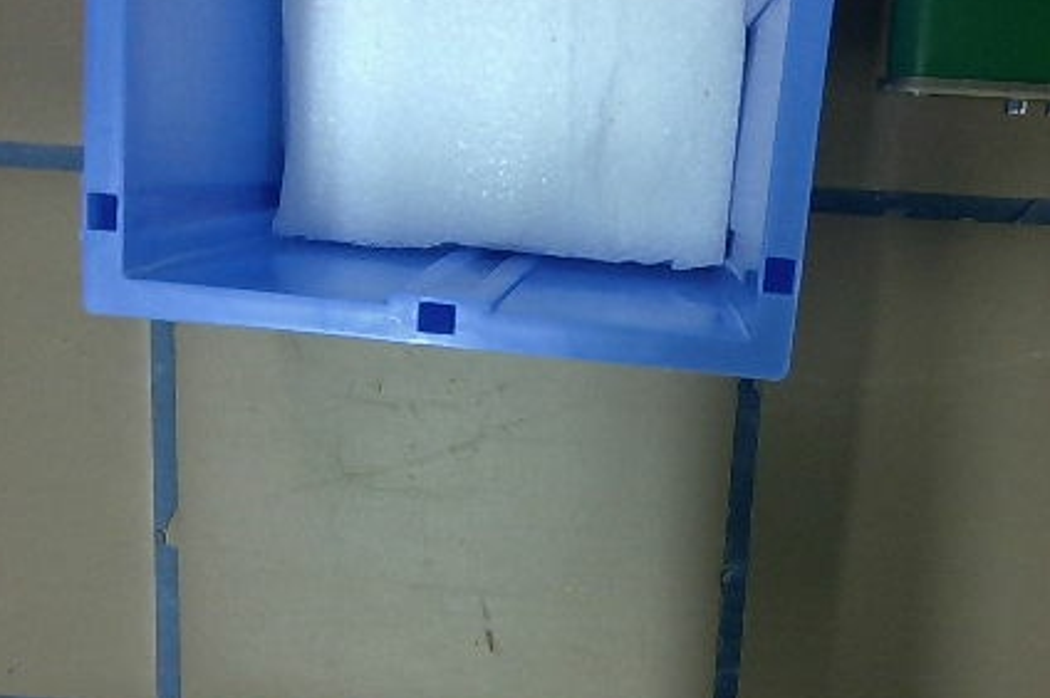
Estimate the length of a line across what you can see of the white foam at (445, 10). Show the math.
True span ≈ 16.1 cm
Edges: (284, 2), (741, 26)
Apparent span = √((741 − 284)² + (26 − 2)²) = 458 px
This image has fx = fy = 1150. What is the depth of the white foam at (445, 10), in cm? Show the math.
Depth = focal length × true span / apparent span = 1150 × 16.1 / 458 = 40.4 cm
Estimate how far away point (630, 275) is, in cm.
41.7
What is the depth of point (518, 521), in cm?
47.6
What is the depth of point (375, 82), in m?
0.41
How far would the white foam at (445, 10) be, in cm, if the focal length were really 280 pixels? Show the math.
Depth = focal length × true span / apparent span = 280 × 16.1 / 458 = 9.8 cm
